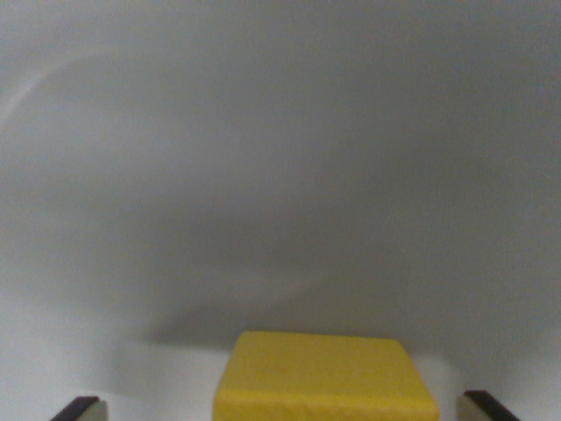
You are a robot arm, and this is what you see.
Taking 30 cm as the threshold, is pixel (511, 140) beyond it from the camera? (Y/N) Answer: N
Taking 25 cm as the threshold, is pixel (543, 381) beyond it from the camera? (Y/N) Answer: N
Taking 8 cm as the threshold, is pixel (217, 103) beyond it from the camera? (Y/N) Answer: Y
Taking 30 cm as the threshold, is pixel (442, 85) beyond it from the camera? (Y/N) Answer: N
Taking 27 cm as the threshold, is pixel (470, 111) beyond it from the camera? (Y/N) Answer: N
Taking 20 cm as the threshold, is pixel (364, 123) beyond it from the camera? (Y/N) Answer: N
